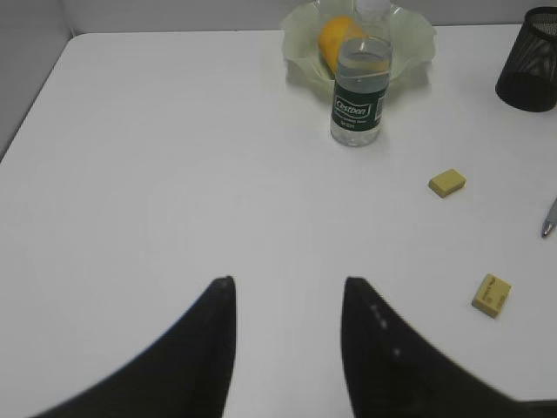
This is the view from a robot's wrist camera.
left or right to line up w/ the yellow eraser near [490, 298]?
Right.
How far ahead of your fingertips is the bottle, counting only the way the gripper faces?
35.4 centimetres.
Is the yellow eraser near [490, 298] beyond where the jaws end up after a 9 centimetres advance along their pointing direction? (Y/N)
Y.
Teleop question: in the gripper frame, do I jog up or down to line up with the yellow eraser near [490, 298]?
Down.
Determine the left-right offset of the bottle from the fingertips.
Right 8.2 centimetres.
